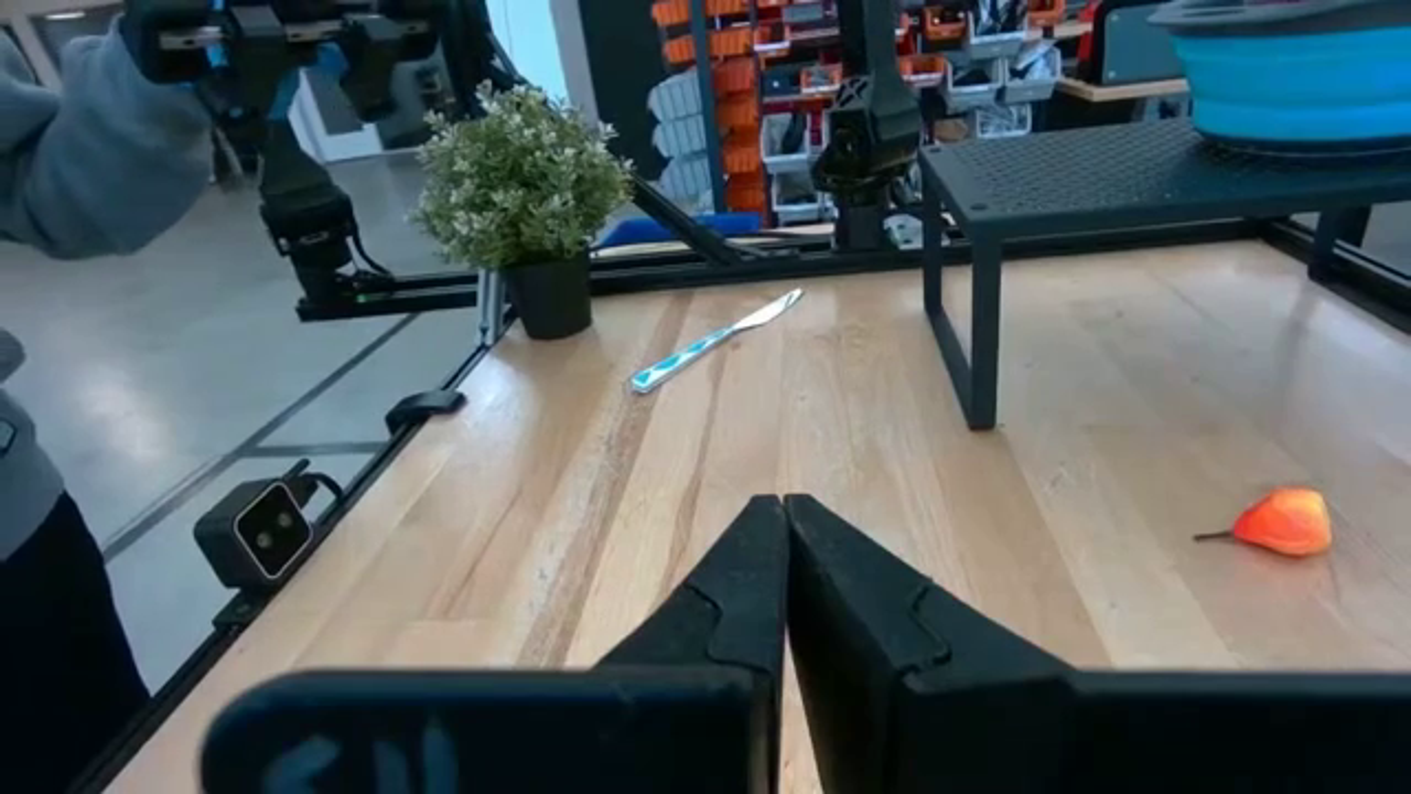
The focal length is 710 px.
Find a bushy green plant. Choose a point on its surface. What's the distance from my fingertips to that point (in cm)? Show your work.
Where the fingertips would meet: pixel (777, 521), depth ≈ 10.9 cm
Bushy green plant: pixel (525, 188), depth ≈ 58.2 cm
Ahead = object depth - fingertip depth = 58.2 - 10.9 = 47.3 cm
Right of the fingertips ≈ -16.1 cm
Down from the fingertips ≈ -19.2 cm
Straight-line distance = √(ahead² + right² + down²) = √(47.3² + (-16.1)² + (-19.2)²) = 53.5 cm
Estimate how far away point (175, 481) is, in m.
2.265
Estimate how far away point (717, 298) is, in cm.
71.6
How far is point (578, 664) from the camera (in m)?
0.324
